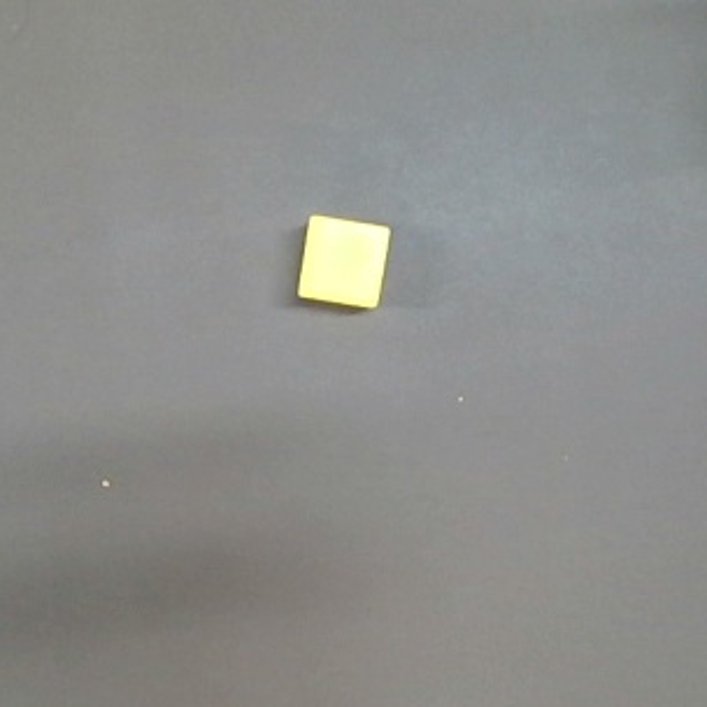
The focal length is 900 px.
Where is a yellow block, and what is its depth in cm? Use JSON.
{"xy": [343, 270], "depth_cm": 53.8}
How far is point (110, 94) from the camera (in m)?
0.573
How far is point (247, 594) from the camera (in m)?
0.622
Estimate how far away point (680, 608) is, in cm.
62.1
